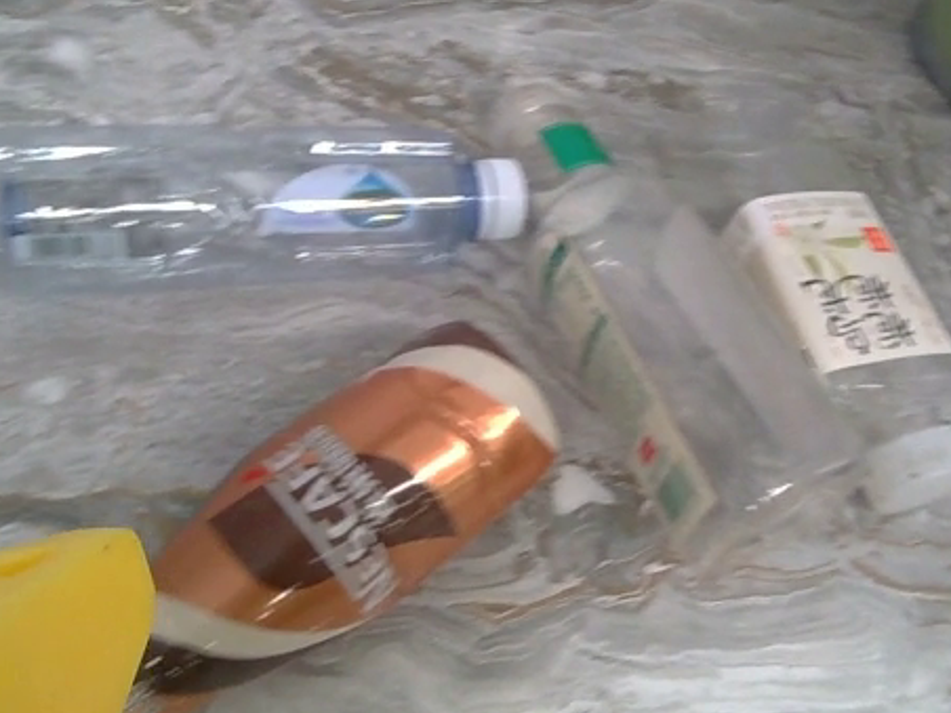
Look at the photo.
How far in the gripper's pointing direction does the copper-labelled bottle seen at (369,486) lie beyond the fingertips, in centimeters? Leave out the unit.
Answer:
9.8
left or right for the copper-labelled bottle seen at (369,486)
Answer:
left
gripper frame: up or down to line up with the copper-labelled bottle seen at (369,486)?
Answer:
down
